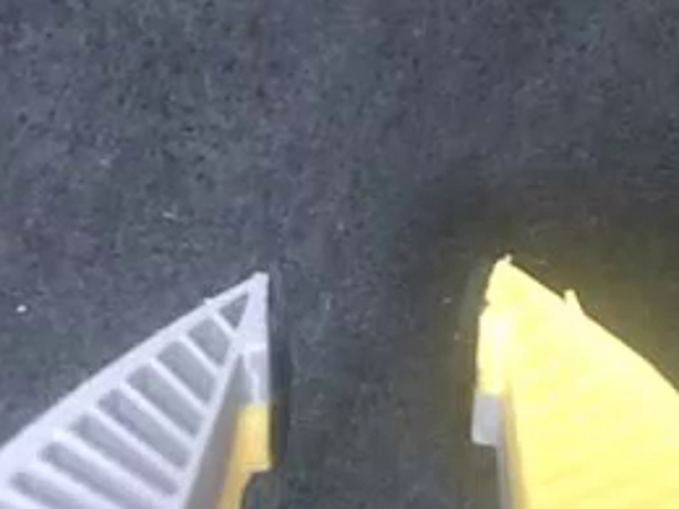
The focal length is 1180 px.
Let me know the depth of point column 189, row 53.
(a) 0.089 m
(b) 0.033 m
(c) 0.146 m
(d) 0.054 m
(c) 0.146 m
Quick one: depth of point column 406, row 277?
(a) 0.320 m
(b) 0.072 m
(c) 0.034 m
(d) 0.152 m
(d) 0.152 m
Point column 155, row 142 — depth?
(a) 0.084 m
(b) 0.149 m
(b) 0.149 m
